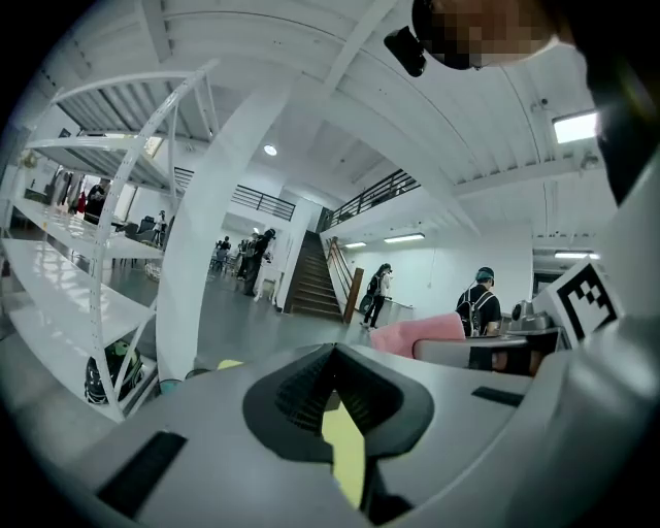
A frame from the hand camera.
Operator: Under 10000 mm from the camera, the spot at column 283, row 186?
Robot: Yes
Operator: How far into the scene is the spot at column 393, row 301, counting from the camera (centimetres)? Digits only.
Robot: 346.5
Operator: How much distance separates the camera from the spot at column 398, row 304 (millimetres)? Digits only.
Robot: 3270
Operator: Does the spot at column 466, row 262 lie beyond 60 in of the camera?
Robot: Yes
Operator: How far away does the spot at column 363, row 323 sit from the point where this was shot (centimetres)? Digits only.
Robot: 342.7
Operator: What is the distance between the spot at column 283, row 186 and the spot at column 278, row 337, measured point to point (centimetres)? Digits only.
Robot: 608.7
